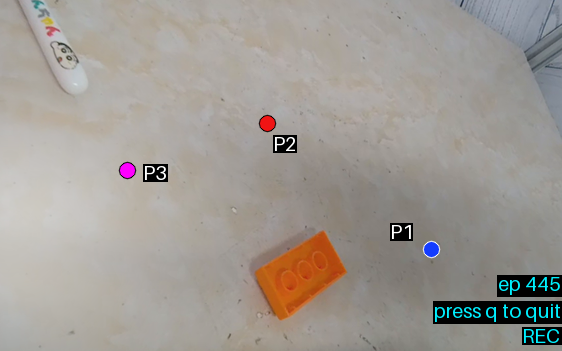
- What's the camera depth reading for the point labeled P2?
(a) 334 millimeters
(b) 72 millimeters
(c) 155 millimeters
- (a) 334 millimeters
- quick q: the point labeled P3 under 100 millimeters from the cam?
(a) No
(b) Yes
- (a) No
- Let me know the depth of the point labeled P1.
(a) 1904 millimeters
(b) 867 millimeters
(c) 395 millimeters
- (c) 395 millimeters
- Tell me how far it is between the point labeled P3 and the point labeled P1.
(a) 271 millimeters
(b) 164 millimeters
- (a) 271 millimeters
